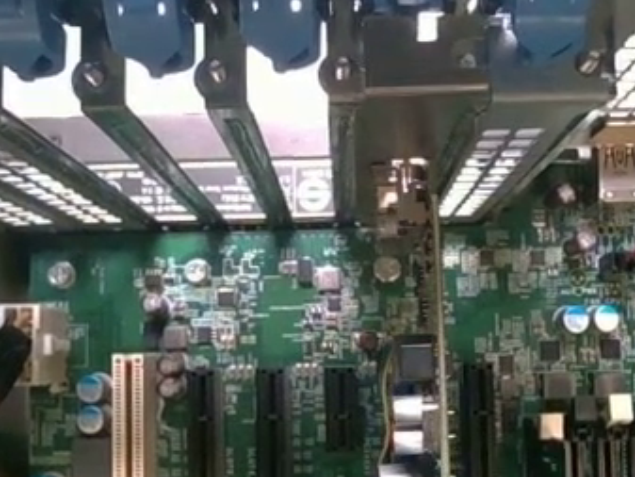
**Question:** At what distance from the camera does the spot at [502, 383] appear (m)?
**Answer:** 0.221 m.

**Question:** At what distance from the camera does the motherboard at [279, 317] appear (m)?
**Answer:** 0.227 m.

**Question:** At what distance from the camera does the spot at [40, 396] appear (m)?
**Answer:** 0.225 m.

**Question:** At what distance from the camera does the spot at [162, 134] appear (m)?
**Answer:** 0.144 m.

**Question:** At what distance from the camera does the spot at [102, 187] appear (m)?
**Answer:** 0.182 m.

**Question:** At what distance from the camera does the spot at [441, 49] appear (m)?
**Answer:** 0.123 m.

